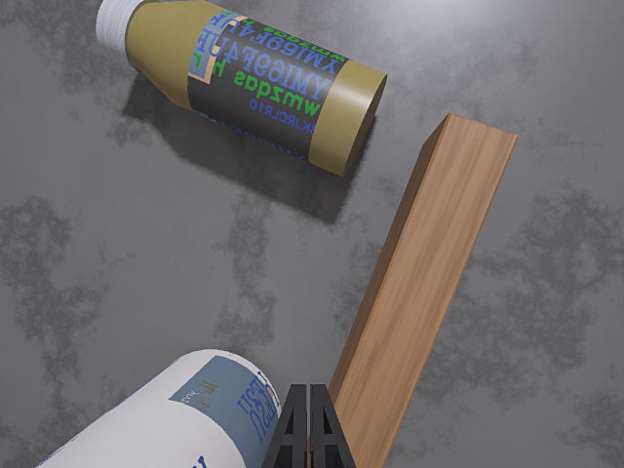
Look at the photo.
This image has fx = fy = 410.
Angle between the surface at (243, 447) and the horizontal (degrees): 90 deg
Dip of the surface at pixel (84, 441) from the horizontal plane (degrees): 90 deg
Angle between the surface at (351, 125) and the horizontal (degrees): 13 deg
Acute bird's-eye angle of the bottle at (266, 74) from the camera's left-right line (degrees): 24 deg
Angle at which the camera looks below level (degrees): 82 deg
